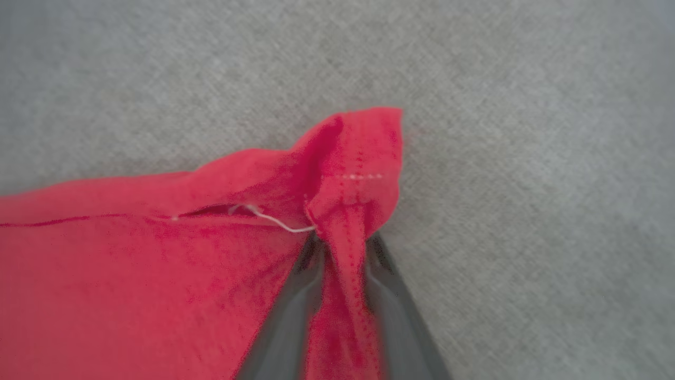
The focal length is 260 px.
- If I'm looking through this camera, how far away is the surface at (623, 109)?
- about 9.0 centimeters
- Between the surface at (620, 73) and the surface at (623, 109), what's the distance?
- about 1.4 centimeters
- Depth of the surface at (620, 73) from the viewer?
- about 9.0 centimeters
